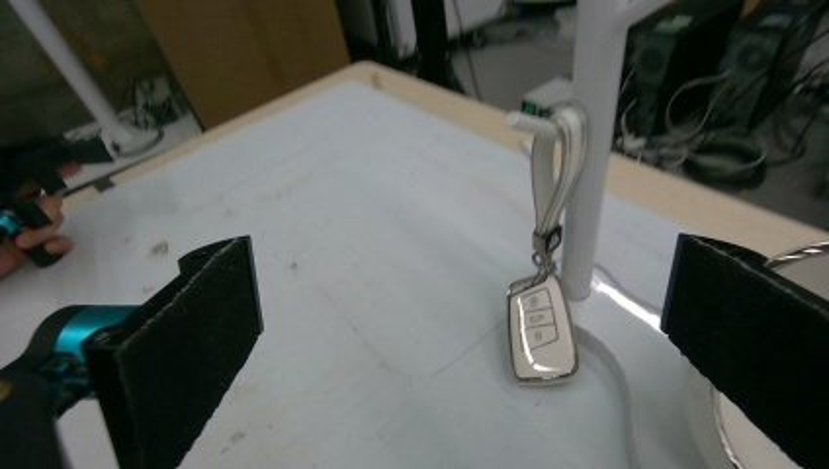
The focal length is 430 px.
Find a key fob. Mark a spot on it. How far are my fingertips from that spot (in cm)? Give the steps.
Where the fingertips would meet: at (447, 258), depth ≈ 11.2 cm
Key fob: at (542, 342), depth ≈ 25.6 cm
Forward = object depth - fingertip depth = 25.6 - 11.2 = 14.4 cm
Right of the fingertips ≈ 6.9 cm
Down from the fingertips ≈ 5.9 cm
Distance = √(forward² + right² + down²) = √(14.4² + 6.9² + 5.9²) = 17.0 cm
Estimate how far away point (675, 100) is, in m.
1.413
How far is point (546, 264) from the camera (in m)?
0.265
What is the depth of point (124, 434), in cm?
5.4
